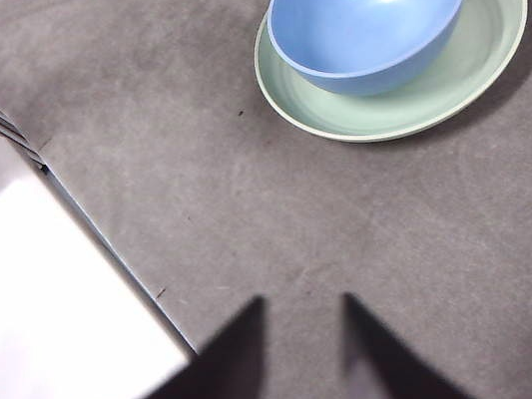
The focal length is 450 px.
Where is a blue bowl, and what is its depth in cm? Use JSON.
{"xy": [358, 27], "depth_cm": 36.6}
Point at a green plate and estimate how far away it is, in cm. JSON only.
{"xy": [480, 48], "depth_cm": 31.6}
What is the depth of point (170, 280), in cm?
33.4
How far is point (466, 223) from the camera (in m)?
0.281
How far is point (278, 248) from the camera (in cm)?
31.6
